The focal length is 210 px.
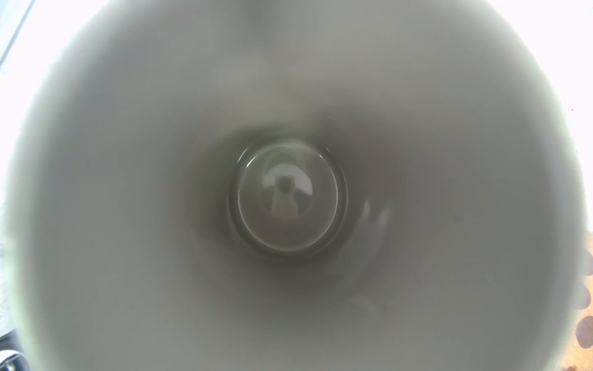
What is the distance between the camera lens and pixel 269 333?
74 mm

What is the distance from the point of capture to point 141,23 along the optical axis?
4.7 cm

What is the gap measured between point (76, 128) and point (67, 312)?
0.038m

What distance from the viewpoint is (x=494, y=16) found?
0.041m

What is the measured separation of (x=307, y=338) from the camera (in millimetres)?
73

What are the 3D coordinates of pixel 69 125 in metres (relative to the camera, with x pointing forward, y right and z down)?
(0.047, -0.051, -0.014)

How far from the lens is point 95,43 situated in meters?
0.046

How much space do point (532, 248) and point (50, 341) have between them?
0.093 metres

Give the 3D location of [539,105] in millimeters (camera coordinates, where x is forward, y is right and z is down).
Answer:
(41, 48, -15)

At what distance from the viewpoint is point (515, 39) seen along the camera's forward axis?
0.041 metres

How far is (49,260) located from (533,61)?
0.339 ft

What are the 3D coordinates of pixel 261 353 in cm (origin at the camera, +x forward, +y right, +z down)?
(6.6, -1.0, 4.9)

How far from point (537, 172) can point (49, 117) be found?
0.101 m

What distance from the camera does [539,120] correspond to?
1.61 inches

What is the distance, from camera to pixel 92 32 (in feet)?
0.149

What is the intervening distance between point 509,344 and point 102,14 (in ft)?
0.342

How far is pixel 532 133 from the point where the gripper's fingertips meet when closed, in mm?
94

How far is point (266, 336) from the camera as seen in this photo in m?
0.073

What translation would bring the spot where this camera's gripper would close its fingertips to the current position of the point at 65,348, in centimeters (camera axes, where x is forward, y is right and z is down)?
(-5.5, -4.4, -2.1)

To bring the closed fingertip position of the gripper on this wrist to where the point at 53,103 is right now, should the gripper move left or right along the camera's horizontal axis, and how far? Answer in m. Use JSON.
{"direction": "left", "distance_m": 0.051}
